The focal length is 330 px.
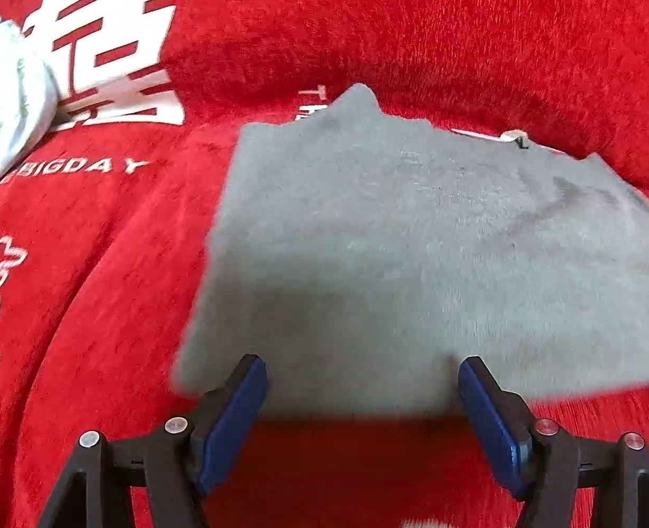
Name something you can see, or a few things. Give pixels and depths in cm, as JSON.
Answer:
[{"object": "small grey knit garment", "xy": [411, 253], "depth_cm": 15.4}, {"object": "backrest", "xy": [411, 10], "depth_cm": 24.3}, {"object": "red plush sofa cover", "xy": [95, 316], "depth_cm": 15.8}]

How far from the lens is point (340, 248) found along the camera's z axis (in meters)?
0.157

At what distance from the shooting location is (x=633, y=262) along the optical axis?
6.11 inches

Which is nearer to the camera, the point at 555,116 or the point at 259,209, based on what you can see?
the point at 259,209

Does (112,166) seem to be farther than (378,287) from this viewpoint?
Yes

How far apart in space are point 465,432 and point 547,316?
79mm

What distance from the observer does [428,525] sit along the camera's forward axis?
0.087 m

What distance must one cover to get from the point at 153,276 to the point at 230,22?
0.282 metres

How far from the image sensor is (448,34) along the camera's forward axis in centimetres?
25.2

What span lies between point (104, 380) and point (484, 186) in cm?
26.0

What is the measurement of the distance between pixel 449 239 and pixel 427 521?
134mm

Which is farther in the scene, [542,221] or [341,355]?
[542,221]

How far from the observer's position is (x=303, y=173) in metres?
0.200

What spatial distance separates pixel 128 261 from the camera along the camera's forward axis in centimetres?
18.9

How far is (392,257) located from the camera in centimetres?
15.4

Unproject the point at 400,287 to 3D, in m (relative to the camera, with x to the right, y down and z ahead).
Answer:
(0.035, 0.011, 0.146)

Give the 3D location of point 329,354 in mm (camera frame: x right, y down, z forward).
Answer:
(2, 37, 131)

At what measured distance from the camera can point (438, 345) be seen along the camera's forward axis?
13.1 centimetres
